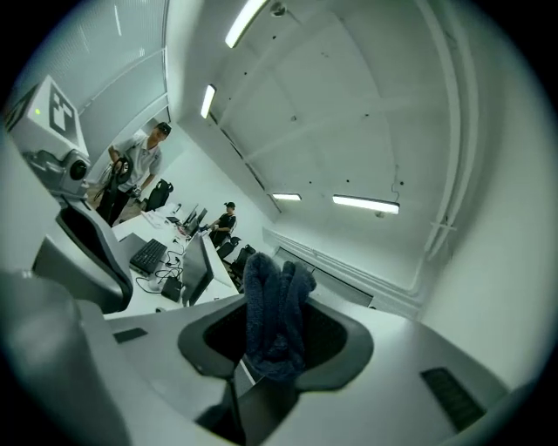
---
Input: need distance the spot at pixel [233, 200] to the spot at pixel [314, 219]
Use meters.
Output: Roughly 2.92 metres.
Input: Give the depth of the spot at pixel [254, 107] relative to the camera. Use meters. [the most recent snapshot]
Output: Roughly 2.32 metres.
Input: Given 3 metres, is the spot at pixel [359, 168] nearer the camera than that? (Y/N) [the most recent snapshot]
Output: Y.
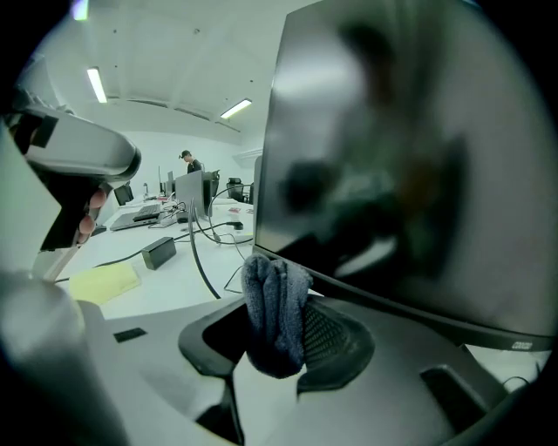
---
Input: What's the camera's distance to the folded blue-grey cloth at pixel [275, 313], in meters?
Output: Roughly 0.07 metres.
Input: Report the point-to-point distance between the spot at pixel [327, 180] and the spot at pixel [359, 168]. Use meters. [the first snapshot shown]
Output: Roughly 0.91 metres.
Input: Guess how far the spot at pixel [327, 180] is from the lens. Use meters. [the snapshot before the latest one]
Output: Roughly 2.98 metres.
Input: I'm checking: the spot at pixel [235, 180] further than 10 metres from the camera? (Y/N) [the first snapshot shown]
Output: N.
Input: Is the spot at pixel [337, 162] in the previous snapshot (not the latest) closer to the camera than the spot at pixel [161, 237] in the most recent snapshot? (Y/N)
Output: N.
